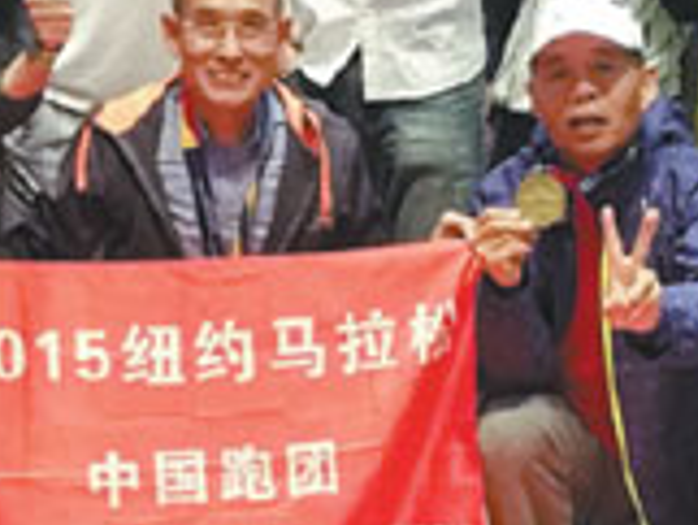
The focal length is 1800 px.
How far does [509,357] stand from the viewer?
151 inches

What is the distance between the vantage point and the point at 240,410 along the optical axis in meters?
3.71

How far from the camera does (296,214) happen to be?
384cm

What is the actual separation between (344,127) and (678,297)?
0.83 metres

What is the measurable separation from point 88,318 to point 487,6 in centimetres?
141

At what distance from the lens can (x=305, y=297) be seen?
12.2 feet

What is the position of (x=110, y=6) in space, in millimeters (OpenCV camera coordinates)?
(-544, -584, 4075)

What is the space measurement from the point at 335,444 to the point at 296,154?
62 cm

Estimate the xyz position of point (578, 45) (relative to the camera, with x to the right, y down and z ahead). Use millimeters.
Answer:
(474, -448, 3699)

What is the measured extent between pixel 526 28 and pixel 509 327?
2.65 ft

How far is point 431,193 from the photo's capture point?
405 cm

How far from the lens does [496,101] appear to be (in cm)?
432

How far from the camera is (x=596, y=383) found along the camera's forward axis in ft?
12.5

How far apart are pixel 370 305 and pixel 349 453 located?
0.30 metres

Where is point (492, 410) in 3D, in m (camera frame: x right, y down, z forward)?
(0.30, 0.31, 3.82)

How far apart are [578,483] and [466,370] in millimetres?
346

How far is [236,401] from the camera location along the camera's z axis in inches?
146

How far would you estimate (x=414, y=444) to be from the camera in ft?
12.3
